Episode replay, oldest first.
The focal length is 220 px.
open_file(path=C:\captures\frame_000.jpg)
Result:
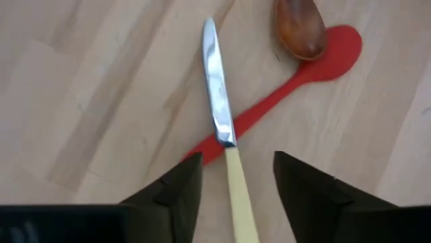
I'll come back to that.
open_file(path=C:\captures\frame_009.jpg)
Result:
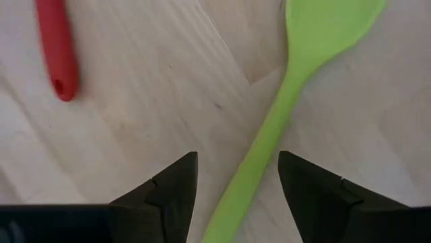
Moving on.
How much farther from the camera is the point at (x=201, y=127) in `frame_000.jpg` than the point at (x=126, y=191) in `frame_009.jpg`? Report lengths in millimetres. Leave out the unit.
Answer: 35
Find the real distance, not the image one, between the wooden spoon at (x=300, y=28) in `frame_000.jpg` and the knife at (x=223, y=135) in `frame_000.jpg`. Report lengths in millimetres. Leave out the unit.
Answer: 109
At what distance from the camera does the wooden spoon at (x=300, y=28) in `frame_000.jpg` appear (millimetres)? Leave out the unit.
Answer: 181
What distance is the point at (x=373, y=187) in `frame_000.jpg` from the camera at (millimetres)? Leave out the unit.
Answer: 188
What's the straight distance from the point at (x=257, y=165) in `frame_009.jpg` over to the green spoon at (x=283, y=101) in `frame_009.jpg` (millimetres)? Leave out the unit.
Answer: 37
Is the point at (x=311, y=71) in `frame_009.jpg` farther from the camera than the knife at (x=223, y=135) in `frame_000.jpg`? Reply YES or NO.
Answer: NO
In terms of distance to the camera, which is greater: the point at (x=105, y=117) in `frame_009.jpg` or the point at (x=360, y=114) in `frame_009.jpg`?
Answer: point at (x=105, y=117) in `frame_009.jpg`
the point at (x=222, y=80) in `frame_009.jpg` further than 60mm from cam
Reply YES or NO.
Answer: YES
